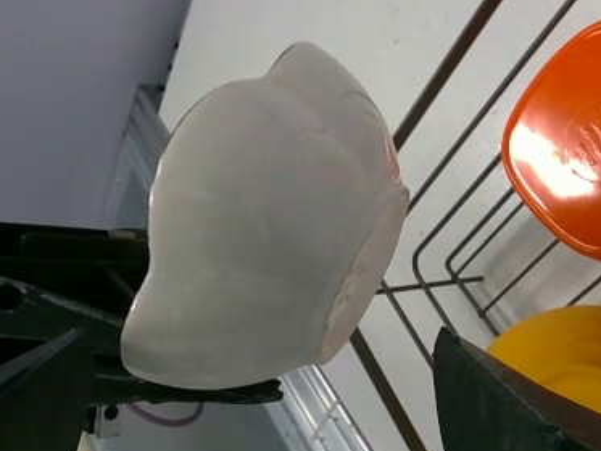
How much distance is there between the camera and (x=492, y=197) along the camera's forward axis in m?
0.408

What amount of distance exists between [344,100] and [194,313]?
0.063 meters

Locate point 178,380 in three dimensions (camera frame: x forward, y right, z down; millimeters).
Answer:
(152, -30, 38)

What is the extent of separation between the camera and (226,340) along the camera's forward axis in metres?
0.144

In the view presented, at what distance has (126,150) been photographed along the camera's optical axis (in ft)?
2.813

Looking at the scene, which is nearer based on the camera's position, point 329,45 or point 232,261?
point 232,261

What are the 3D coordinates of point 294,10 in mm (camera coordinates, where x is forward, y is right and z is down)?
(568, -6, -188)

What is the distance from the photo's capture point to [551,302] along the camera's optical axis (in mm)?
376

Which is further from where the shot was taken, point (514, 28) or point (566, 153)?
point (514, 28)

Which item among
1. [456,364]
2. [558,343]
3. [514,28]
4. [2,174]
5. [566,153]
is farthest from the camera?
[2,174]

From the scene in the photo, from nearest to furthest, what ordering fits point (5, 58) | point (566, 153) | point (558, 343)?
point (566, 153)
point (558, 343)
point (5, 58)

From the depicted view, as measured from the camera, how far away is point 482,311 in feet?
1.347

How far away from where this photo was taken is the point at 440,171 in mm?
439

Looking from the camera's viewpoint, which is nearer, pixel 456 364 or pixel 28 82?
pixel 456 364

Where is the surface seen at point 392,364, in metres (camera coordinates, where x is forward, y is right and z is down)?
(0.479, 0.070, 0.106)

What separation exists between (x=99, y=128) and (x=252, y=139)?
2.443 ft

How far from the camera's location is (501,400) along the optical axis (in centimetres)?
9.9

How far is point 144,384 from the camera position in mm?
186

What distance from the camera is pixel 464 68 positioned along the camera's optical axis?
1.390 ft

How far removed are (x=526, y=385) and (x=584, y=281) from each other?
28.6 cm

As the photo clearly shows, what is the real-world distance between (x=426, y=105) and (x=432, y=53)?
0.114 ft

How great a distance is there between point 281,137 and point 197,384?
6.3cm

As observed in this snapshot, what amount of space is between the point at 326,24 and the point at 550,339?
0.336 meters
